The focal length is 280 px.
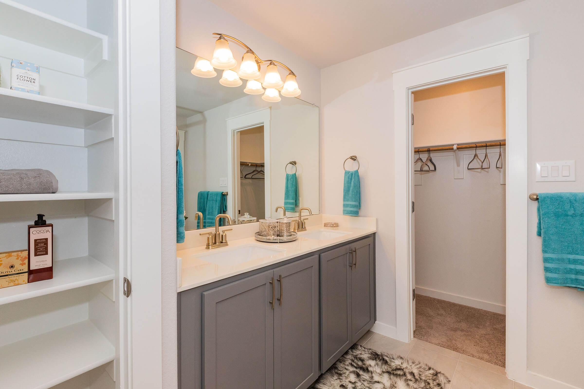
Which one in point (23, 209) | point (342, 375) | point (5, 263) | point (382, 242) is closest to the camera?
point (5, 263)

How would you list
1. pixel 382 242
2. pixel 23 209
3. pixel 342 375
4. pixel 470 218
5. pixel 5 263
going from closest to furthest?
1. pixel 5 263
2. pixel 23 209
3. pixel 342 375
4. pixel 382 242
5. pixel 470 218

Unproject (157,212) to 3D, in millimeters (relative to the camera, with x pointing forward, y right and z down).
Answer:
(1030, -491, 65)

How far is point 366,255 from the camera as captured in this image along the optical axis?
2270mm

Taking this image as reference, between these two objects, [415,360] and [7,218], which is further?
[415,360]

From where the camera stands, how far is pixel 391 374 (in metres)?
1.84

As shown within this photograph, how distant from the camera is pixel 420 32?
213cm

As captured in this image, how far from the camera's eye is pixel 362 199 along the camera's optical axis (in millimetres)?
2504

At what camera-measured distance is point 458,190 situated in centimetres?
294

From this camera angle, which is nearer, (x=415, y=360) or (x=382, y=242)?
(x=415, y=360)

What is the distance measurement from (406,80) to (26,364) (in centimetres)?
265

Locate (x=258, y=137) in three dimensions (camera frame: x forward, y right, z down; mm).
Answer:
(2115, -255, -428)

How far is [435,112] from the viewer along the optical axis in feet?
9.78

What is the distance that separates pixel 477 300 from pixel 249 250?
97.9 inches

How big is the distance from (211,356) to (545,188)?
2.07 meters

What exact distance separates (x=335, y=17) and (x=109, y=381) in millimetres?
2338

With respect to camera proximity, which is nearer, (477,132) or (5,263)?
(5,263)

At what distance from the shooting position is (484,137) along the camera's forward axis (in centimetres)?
267

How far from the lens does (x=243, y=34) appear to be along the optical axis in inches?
77.9

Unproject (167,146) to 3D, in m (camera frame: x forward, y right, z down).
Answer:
(1.08, -0.48, -0.18)

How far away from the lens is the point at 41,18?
928 millimetres

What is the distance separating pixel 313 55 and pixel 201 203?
1643mm

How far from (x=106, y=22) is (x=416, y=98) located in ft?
9.45
